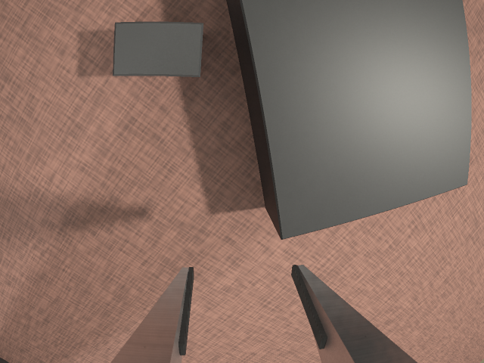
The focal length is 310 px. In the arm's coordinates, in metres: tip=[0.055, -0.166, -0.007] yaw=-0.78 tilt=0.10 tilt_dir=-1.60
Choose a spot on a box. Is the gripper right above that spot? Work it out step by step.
Box: pixel (354, 104)
Going straight down, the gripper lands at: (226, 199)
Gap right in the image ≈ 0.053 m
Gap up in the image ≈ 0.061 m
Image right, in the arm's axes = (cos(yaw), sin(yaw)) = (cos(-0.78), sin(-0.78)) = (0.711, -0.703)
Image up, in the arm's axes = (-sin(yaw), cos(yaw)) = (0.703, 0.711)
Move = gap right * image right + gap up * image up = 0.053 * (0.711, -0.703) + 0.061 * (0.703, 0.711) = (0.081, 0.006) m
Target = tip + move = (0.055, -0.166) + (0.081, 0.006) = (0.136, -0.160) m
Length of the move = sqrt(0.081^2 + 0.006^2) = 0.081 m
Lined up (within 0.02 m)? 0.081 >= 0.02, so no
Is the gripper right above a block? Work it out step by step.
Block: pixel (157, 48)
Going straight down, the gripper lands at: (226, 199)
Gap right in the image ≈ -0.033 m
Gap up in the image ≈ 0.084 m
Image right, in the arm's axes = (cos(yaw), sin(yaw)) = (cos(-0.78), sin(-0.78)) = (0.711, -0.703)
Image up, in the arm's axes = (-sin(yaw), cos(yaw)) = (0.703, 0.711)
Move = gap right * image right + gap up * image up = -0.033 * (0.711, -0.703) + 0.084 * (0.703, 0.711) = (0.036, 0.083) m
Target = tip + move = (0.055, -0.166) + (0.036, 0.083) = (0.091, -0.083) m
Length of the move = sqrt(0.036^2 + 0.083^2) = 0.090 m
Lined up (within 0.02 m)? 0.090 >= 0.02, so no
